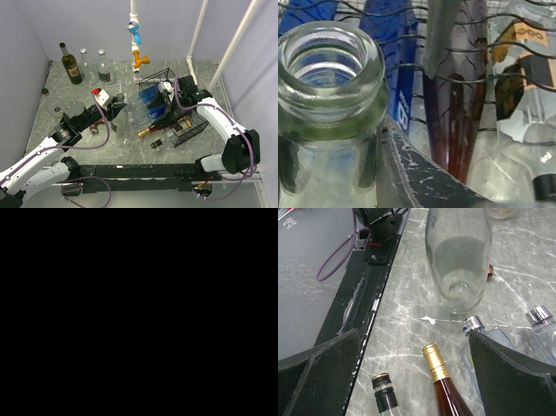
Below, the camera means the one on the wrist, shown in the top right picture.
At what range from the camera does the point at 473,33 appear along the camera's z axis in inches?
19.12

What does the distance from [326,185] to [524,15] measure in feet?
1.400

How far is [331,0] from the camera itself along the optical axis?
508 millimetres

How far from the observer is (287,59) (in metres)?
0.106

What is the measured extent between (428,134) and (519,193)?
112 millimetres

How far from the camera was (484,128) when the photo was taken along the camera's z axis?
1.548 feet

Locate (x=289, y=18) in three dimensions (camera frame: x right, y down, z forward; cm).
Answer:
(-15.4, -10.3, 47.5)

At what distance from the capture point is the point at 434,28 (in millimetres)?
257

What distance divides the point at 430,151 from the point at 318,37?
33.7 centimetres

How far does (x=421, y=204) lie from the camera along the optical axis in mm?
73

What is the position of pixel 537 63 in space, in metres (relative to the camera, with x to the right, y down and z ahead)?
(0.122, -0.042, 0.448)

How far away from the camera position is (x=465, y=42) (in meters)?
0.475

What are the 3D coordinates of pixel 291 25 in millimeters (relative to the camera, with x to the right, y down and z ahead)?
(-150, -95, 472)

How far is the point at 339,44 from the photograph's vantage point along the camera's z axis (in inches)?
4.43

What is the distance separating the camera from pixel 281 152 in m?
0.117
